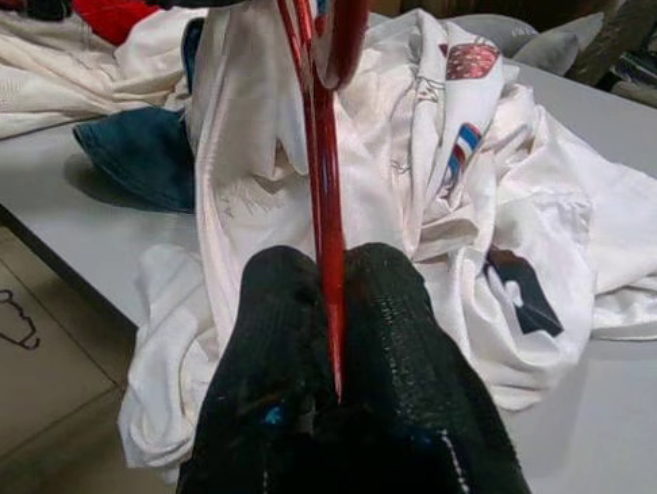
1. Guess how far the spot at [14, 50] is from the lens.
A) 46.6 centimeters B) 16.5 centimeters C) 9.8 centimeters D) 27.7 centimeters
A
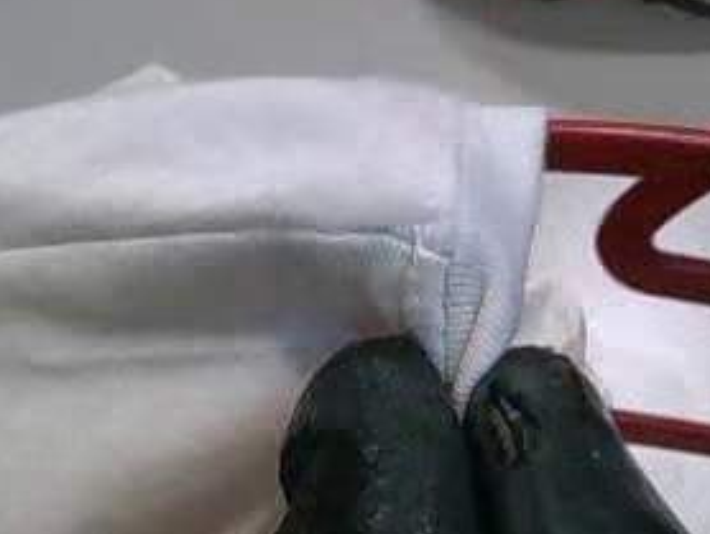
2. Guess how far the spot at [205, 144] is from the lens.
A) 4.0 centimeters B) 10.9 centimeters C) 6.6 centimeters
B
